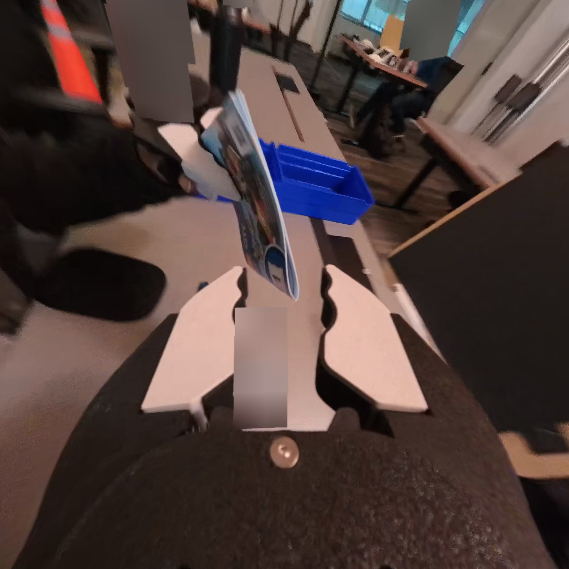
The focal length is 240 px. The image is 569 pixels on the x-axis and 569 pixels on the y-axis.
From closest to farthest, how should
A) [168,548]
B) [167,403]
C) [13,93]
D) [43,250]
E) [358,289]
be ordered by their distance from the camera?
[168,548]
[167,403]
[358,289]
[43,250]
[13,93]

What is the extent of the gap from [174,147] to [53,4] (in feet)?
7.818

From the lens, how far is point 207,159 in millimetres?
202

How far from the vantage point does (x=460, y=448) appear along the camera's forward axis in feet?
0.176

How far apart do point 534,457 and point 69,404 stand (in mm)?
578

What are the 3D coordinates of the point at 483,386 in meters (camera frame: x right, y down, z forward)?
(0.258, 0.132, 0.310)

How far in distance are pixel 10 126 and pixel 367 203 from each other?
1099mm

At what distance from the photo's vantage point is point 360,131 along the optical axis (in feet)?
11.570

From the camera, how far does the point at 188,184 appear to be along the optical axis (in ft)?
0.753

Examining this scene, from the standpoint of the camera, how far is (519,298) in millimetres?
305

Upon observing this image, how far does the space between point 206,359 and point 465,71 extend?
6154 millimetres

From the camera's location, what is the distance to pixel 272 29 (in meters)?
2.506

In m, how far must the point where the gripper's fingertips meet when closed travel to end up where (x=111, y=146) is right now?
0.332

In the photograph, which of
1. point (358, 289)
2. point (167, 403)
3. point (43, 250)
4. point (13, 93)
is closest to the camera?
point (167, 403)

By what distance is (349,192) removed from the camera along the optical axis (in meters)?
0.830

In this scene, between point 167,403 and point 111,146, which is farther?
point 111,146

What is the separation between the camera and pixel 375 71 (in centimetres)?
268.7

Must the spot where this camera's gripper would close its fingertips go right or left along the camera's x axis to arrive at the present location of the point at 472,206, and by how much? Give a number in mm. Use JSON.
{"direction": "right", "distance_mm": 289}

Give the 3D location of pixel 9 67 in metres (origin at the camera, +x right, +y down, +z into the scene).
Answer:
(-0.826, -0.653, 0.717)

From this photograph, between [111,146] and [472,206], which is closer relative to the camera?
[111,146]

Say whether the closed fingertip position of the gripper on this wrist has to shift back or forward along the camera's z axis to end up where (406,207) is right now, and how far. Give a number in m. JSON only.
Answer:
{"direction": "forward", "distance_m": 2.449}

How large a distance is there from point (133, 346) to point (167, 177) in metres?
0.291

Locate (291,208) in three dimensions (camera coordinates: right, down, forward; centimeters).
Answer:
(2.1, -22.5, 70.9)

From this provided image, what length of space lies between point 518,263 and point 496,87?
541.1 cm

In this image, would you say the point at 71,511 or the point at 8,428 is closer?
the point at 71,511

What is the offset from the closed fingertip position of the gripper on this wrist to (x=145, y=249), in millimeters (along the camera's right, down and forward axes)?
(-291, -65, 356)

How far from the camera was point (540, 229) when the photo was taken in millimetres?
308
